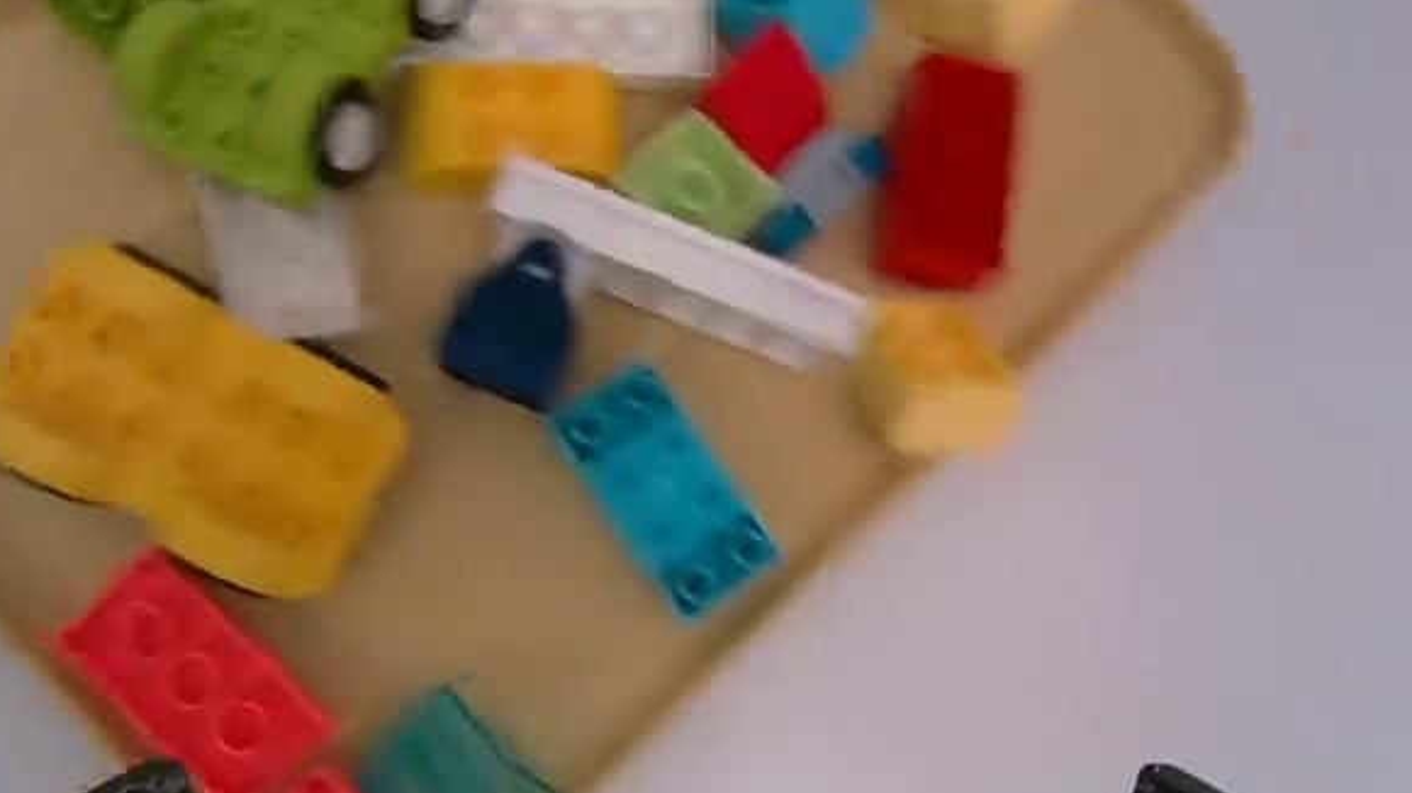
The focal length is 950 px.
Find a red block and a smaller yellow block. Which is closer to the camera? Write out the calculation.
Red block: at (193, 682), depth ≈ 22.9 cm
Smaller yellow block: at (505, 120), depth ≈ 25.5 cm
Depths: 22.9 < 25.5
Closer: red block
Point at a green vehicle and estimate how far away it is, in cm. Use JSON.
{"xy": [295, 64], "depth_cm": 23.0}
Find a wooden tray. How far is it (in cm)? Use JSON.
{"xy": [561, 636], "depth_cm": 25.5}
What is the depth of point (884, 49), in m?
0.297
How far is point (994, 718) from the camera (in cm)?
27.1
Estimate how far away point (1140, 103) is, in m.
0.306
